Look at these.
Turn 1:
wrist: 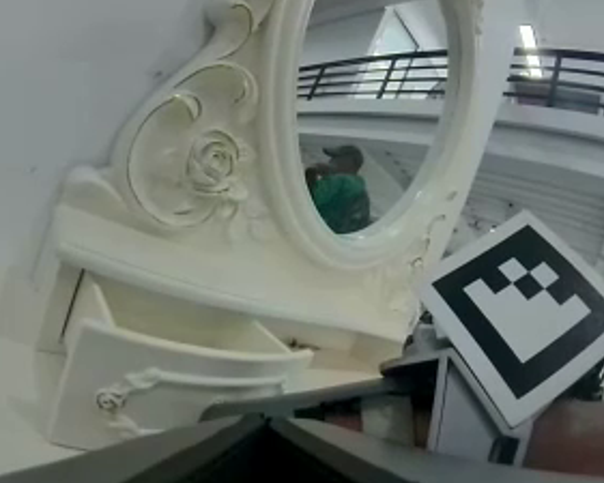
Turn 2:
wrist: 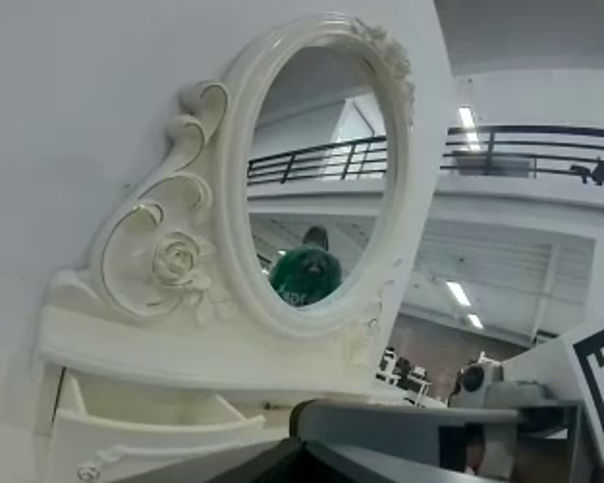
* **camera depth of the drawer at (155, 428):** 15 cm
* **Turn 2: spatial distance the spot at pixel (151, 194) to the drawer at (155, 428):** 26 cm
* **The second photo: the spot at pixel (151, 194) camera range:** 33 cm
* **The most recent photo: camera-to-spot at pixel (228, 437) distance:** 18 cm
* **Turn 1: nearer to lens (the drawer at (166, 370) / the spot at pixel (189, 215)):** the drawer at (166, 370)
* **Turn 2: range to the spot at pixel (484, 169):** 351 cm
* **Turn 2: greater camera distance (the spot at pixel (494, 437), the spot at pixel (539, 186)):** the spot at pixel (539, 186)
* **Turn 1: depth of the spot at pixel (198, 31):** 32 cm
